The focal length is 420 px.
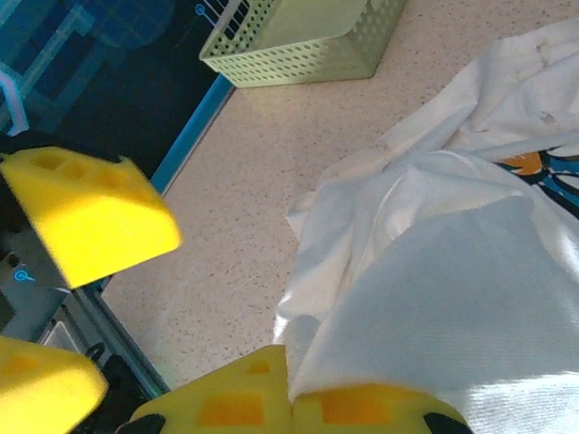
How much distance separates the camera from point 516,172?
32.5cm

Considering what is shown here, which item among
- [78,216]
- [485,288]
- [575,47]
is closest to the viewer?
[485,288]

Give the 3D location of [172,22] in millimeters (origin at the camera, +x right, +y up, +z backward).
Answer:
(-197, 326, -695)

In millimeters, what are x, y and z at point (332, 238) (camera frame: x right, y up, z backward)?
(43, -22, -421)

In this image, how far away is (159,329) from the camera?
54.3cm

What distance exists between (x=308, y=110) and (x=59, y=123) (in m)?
0.382

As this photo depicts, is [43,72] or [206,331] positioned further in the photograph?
[43,72]

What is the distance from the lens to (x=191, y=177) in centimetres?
66.3

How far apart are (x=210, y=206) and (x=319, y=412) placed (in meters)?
0.549

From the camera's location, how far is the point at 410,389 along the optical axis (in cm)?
7.2

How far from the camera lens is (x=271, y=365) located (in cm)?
8.1

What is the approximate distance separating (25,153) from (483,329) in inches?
6.00

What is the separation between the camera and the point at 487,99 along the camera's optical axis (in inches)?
16.40

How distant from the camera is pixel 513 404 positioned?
3.54 inches

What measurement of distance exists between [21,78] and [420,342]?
68.2cm

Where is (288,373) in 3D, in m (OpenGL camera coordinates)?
(0.000, -0.028, -0.076)

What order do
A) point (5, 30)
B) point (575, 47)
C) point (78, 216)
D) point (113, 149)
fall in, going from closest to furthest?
point (78, 216) → point (575, 47) → point (5, 30) → point (113, 149)

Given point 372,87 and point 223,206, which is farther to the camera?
point 223,206

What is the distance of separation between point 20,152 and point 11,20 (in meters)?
0.560

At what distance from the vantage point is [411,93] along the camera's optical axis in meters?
0.478

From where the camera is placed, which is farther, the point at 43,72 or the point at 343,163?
the point at 43,72

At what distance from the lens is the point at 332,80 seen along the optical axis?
22.27 inches

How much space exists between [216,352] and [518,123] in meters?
0.385
